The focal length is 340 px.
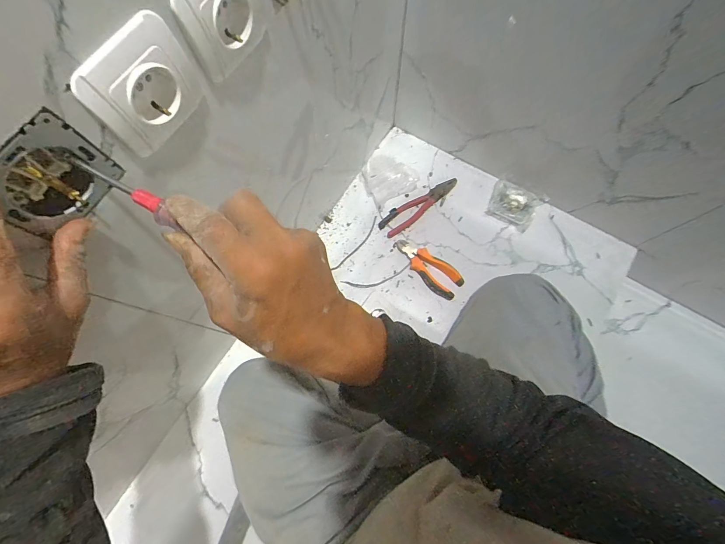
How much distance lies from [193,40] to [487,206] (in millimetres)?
635

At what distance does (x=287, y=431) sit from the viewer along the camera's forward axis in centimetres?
48.6

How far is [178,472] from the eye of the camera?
2.013ft

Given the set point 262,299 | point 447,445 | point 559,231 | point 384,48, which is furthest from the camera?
point 559,231

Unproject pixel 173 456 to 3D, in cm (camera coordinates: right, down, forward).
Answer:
(-34.1, 33.3, 62.3)

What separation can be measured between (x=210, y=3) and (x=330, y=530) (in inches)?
22.31

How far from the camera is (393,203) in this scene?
0.748 meters

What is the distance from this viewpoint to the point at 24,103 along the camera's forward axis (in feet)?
0.659

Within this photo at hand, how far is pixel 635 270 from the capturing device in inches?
31.16

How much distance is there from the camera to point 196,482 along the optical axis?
2.001ft

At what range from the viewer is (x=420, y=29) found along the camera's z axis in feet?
1.934

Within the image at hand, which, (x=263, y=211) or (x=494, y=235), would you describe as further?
(x=494, y=235)

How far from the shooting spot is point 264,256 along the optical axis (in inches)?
7.69

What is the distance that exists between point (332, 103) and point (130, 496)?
740mm

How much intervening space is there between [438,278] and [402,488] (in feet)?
1.288

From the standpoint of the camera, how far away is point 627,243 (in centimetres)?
72.0

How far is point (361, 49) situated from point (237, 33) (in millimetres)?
259

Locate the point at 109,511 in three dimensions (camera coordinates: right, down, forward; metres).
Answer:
(-0.425, 0.401, 0.578)

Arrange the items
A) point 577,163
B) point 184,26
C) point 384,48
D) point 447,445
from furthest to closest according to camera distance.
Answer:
1. point 577,163
2. point 384,48
3. point 447,445
4. point 184,26

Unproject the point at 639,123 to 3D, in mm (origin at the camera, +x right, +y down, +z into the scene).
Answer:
(418, -224, 521)

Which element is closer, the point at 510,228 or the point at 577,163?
the point at 577,163

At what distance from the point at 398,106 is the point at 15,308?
2.396ft

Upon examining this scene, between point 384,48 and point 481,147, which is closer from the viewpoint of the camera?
point 384,48
